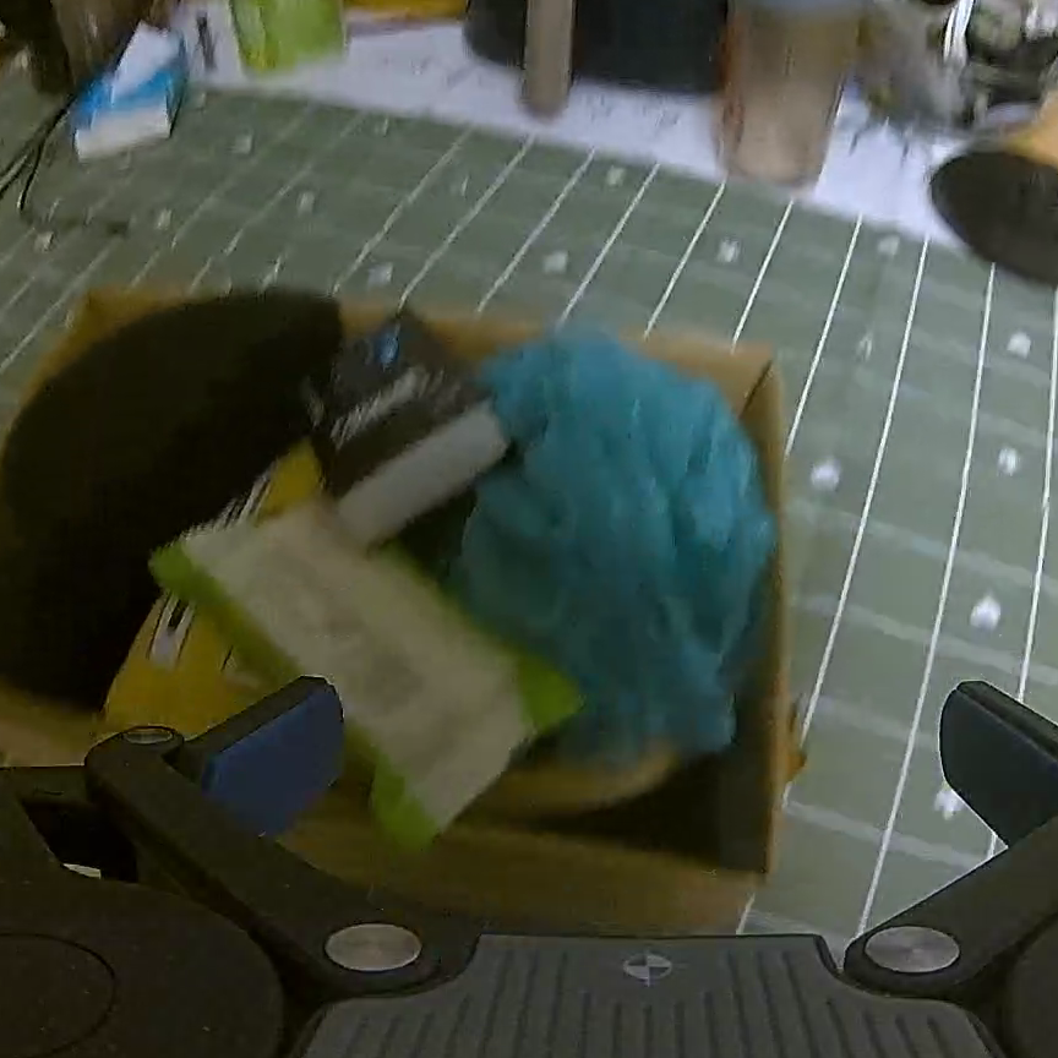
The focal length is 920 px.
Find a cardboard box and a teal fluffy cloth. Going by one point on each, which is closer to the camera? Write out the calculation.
Cardboard box: pixel (620, 856), depth ≈ 19.2 cm
Teal fluffy cloth: pixel (620, 546), depth ≈ 21.3 cm
Depths: 19.2 < 21.3
Answer: cardboard box
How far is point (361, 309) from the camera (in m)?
0.286
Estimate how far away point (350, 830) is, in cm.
20.0
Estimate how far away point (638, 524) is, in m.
0.213
